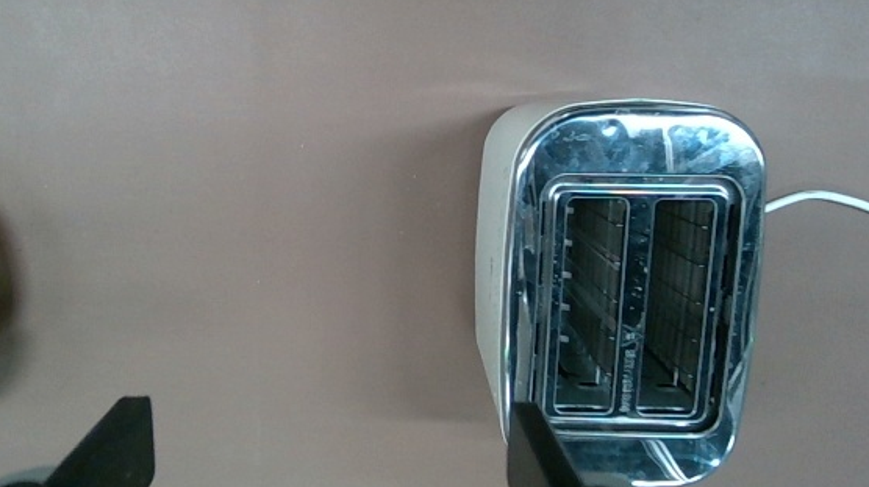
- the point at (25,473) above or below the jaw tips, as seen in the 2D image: Below.
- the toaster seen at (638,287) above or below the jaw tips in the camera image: Above.
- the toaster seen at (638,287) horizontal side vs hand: Right.
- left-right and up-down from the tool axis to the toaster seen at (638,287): 17.2 cm right, 2.0 cm down.
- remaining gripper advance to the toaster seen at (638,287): 19.9 cm.
